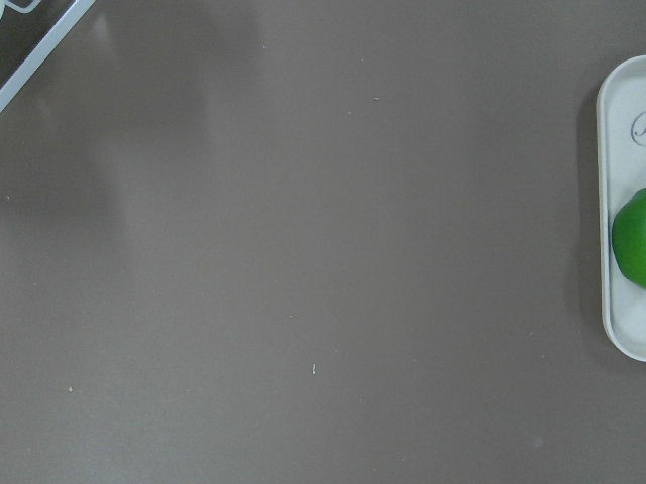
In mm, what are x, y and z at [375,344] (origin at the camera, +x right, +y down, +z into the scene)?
(39, 75, 353)

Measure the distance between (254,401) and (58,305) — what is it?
0.17 meters

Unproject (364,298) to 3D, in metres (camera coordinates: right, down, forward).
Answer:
(0.031, 0.041, 0.352)

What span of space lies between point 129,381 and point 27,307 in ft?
0.31

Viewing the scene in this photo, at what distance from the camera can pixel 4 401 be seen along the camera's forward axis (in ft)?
1.18

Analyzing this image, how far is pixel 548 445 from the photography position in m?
0.35

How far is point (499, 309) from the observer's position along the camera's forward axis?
35.1 centimetres

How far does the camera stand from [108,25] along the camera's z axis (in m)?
0.35

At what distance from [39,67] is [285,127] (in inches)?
7.42

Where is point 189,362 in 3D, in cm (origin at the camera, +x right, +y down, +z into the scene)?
(-10.1, 8.9, 35.5)

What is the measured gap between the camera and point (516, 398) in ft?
1.16

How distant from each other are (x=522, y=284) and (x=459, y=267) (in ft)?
0.16

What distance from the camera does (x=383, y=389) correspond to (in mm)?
354

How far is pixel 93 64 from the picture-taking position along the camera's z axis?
0.35 m

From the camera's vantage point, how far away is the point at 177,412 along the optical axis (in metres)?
0.36

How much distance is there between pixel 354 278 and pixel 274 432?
132 mm

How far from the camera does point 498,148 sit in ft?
1.14

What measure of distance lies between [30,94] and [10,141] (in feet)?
0.13
